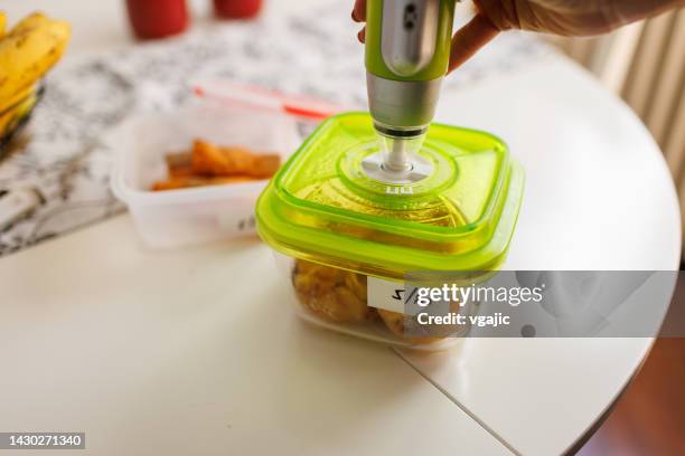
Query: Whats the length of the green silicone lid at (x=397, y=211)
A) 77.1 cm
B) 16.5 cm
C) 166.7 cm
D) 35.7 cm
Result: B)
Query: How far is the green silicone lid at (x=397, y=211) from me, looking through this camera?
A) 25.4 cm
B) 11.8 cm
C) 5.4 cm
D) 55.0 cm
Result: D)
